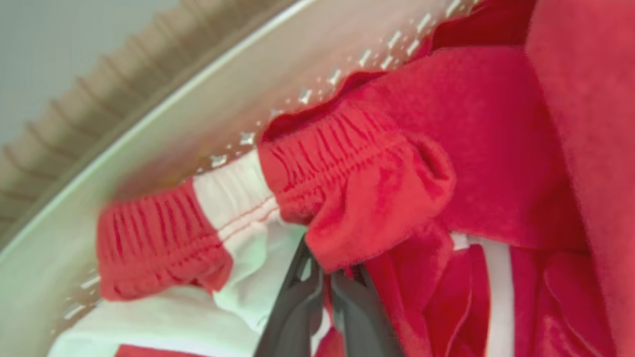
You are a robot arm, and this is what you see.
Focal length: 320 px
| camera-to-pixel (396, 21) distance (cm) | 11.6 |
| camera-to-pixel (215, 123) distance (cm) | 10.6 |
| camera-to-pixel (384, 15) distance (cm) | 11.2 |
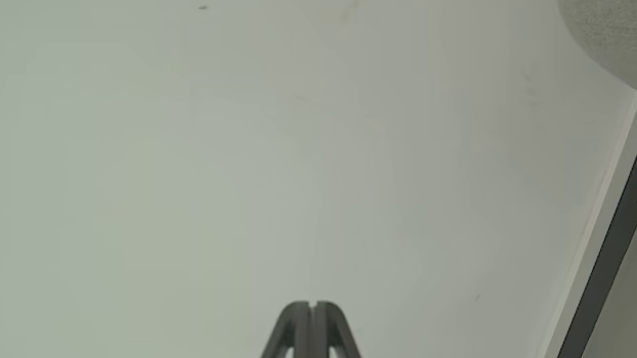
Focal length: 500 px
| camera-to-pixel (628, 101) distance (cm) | 64.1 |
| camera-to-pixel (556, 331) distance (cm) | 73.0 |
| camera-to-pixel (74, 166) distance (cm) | 62.8 |
